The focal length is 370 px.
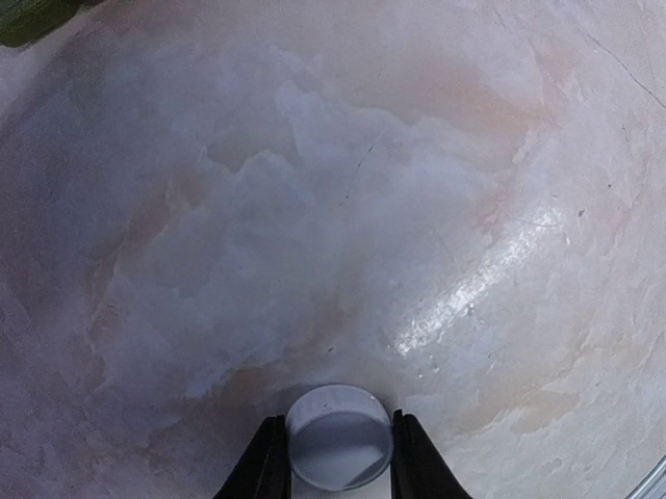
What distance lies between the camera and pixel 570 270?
0.099m

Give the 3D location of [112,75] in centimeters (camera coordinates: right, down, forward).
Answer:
(-6.3, -4.9, 8.3)

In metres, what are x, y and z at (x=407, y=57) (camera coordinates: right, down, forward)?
(0.020, -0.052, 0.089)

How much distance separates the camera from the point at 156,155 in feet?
0.284

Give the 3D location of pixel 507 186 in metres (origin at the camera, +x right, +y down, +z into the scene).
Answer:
(0.049, -0.018, 0.095)

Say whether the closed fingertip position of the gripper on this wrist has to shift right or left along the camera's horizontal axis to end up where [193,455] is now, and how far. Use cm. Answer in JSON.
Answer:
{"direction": "left", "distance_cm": 4.5}

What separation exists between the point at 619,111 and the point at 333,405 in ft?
0.441

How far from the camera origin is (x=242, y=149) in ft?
0.290

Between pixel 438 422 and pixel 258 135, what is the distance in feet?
0.317

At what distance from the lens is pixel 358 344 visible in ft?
0.314

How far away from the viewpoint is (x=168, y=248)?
89 mm

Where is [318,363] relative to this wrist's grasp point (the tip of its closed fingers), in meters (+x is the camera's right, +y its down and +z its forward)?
(-0.005, -0.020, 0.001)

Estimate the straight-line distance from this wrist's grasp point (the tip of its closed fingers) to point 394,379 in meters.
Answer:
0.022

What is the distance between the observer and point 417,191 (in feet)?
0.305

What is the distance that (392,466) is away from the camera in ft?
0.291

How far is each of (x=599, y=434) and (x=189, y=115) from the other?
7.21 inches

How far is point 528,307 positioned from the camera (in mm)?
99

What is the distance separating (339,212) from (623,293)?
0.347 ft

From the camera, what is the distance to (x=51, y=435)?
0.299 ft

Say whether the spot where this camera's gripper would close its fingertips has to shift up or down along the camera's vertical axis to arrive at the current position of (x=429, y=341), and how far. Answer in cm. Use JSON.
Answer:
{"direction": "up", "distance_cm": 2.5}

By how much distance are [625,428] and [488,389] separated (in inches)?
3.42

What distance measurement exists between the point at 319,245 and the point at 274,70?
0.047m
